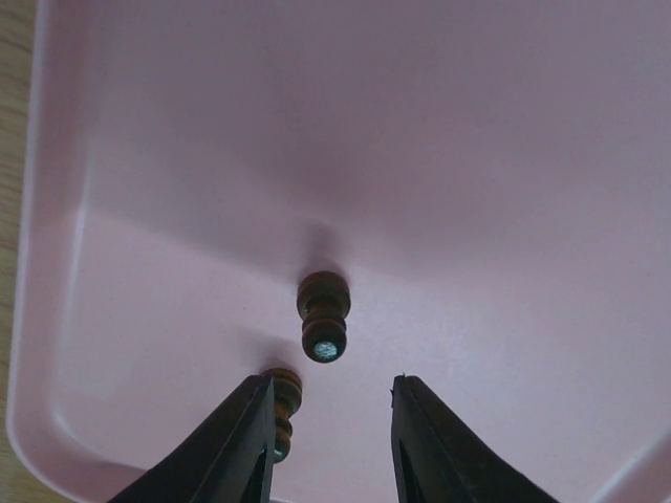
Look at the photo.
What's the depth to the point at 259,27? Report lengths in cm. Approx. 9.4 cm
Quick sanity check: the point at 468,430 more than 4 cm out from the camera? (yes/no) Yes
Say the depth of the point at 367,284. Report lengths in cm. Approx. 12.1 cm
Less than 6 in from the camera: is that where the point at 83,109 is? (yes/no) Yes
